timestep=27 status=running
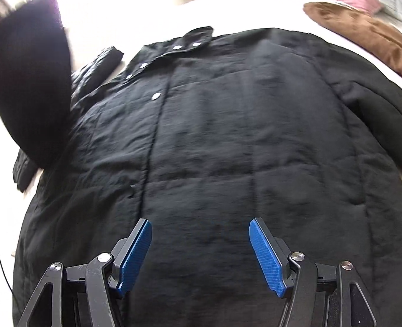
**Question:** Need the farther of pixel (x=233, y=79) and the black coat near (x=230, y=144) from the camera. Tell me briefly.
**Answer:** Looking at pixel (x=233, y=79) and the black coat near (x=230, y=144), the one further back is pixel (x=233, y=79).

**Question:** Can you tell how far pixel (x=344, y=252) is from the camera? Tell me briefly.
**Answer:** Pixel (x=344, y=252) has a depth from the camera of 91 mm.

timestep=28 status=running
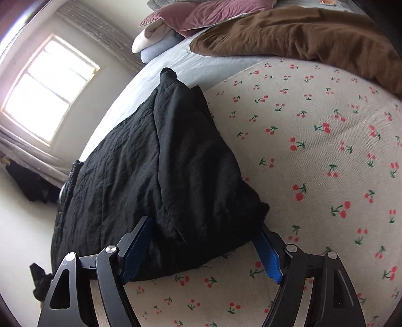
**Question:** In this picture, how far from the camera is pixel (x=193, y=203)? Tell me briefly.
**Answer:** Pixel (x=193, y=203) appears at a camera distance of 104 mm.

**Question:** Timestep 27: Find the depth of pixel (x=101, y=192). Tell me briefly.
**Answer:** Seen from the camera, pixel (x=101, y=192) lies at a depth of 214 mm.

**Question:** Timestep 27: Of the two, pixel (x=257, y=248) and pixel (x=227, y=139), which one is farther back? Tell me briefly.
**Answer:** From the camera's viewpoint, the farther of pixel (x=257, y=248) and pixel (x=227, y=139) is pixel (x=227, y=139).

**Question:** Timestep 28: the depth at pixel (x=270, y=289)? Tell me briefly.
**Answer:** Pixel (x=270, y=289) appears at a camera distance of 85 mm.

